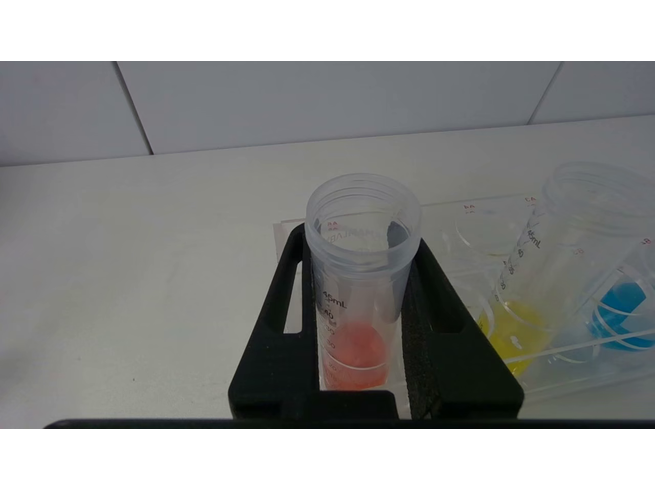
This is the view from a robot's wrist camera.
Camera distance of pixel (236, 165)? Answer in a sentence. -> Its depth is about 29.8 cm.
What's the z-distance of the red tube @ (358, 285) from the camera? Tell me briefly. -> 9.4 cm from the camera.
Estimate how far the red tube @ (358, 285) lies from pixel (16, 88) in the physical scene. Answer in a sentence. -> It's about 30.8 cm.
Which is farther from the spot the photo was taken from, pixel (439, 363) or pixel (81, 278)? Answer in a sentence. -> Pixel (81, 278) sits farther back.
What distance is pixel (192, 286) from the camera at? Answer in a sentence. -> It's about 21.8 cm away.
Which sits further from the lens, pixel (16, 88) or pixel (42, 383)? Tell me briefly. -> Pixel (16, 88), I'd say.
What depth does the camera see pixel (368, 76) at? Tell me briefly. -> Close to 28.1 cm.
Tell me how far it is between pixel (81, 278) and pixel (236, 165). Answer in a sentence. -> The distance is about 14.8 cm.
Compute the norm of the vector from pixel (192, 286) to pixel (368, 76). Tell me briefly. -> Just about 22.1 cm.
